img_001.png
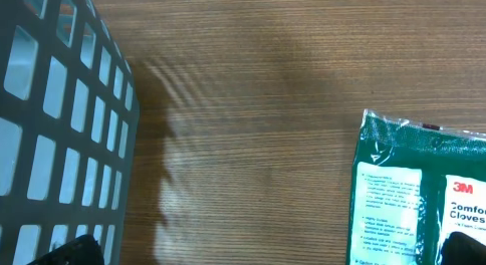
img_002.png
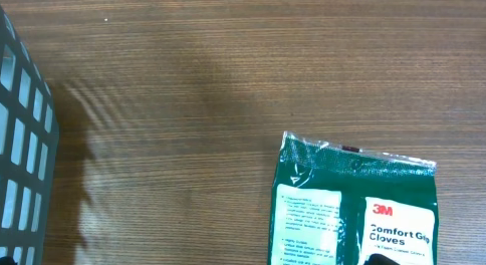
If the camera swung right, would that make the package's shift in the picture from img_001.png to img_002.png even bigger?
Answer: yes
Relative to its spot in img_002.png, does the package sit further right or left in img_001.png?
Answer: right
